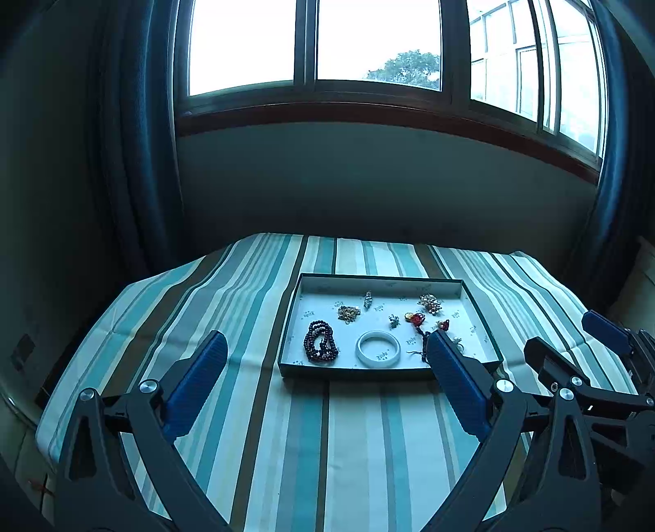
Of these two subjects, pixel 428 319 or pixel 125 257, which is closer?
pixel 428 319

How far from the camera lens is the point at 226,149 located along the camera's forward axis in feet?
2.609

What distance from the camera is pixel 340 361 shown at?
1.147 ft

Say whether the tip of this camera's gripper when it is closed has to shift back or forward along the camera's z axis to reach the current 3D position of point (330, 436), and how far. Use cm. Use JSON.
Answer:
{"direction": "forward", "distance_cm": 12.2}

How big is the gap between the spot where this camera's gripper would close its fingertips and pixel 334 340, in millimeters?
267

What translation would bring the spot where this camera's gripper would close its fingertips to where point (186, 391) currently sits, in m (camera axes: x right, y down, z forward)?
(-0.050, 0.010, -0.060)

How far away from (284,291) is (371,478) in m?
0.371

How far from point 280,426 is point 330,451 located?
0.069 metres

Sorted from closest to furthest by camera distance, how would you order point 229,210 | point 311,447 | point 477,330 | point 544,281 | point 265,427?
1. point 311,447
2. point 265,427
3. point 477,330
4. point 544,281
5. point 229,210

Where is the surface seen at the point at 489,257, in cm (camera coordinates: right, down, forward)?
(49.0, -2.4, 65.0)

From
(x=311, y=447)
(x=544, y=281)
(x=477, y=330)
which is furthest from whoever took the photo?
(x=544, y=281)

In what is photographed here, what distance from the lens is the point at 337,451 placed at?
0.234m

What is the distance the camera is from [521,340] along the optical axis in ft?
1.172

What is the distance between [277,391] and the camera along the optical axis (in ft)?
0.997

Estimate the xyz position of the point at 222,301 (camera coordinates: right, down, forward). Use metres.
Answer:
(-0.203, 0.070, 0.452)

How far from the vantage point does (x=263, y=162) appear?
82.0cm

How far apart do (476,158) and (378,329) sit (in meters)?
0.757

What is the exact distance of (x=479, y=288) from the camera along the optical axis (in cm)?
51.0

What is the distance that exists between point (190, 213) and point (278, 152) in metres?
0.464

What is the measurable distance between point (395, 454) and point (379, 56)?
1.141 meters

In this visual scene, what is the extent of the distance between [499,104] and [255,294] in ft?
3.942

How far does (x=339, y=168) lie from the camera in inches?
32.32

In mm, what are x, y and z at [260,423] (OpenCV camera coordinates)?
(-83, 197, 262)

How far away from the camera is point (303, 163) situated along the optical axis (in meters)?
0.818

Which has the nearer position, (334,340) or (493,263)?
(334,340)

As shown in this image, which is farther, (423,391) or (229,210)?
(229,210)

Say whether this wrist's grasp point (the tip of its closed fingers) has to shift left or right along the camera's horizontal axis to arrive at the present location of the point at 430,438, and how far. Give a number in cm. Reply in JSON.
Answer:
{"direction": "right", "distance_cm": 12.9}
